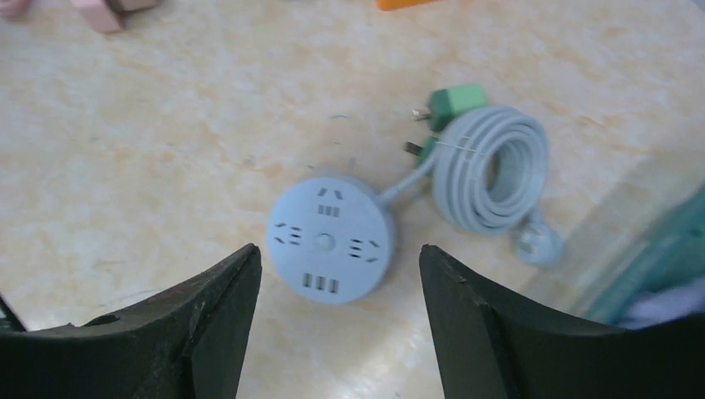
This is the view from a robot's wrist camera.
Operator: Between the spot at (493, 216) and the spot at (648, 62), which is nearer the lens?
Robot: The nearer one is the spot at (493, 216).
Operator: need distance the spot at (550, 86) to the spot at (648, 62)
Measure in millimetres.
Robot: That's roughly 101 millimeters.
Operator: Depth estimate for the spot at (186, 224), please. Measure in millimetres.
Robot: The depth is 352 millimeters.
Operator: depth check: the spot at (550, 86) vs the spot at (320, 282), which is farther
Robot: The more distant is the spot at (550, 86).
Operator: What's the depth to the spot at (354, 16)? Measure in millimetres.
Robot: About 382 millimeters.
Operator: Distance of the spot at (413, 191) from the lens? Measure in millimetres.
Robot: Approximately 347 millimeters.
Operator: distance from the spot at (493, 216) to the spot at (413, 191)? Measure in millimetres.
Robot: I'd say 83 millimeters.
